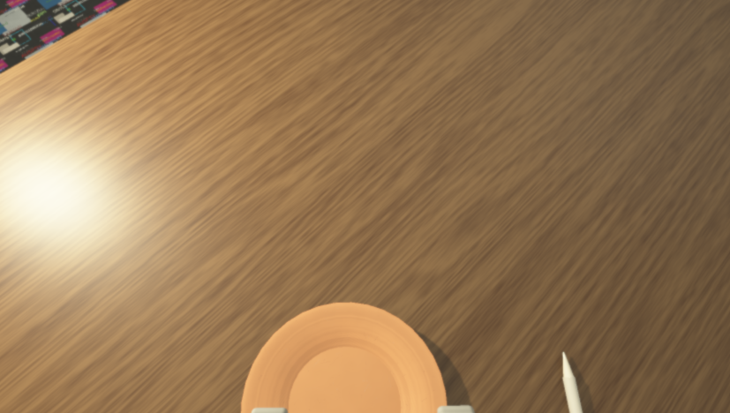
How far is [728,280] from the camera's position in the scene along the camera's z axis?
477mm

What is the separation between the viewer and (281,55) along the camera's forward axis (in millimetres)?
521

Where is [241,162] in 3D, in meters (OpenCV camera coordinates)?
(-0.126, -0.045, 0.468)

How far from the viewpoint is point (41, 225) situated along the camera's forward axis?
424 mm

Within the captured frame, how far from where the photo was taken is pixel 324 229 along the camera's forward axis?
45.1cm

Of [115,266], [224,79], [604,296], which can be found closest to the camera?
[115,266]

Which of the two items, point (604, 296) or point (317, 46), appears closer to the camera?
point (604, 296)

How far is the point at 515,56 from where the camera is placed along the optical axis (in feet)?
1.826

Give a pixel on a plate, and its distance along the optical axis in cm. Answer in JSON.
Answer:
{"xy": [345, 367], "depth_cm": 40.3}

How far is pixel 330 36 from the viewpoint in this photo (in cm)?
53.8

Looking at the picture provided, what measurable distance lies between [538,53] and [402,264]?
323mm

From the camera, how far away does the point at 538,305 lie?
445 mm

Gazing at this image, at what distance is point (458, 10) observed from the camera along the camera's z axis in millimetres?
574

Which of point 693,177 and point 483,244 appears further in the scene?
point 693,177

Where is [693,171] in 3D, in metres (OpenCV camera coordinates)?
(0.373, -0.040, 0.522)

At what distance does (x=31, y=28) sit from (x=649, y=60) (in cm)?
170.3

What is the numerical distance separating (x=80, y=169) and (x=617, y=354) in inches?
21.51

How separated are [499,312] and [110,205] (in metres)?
0.385
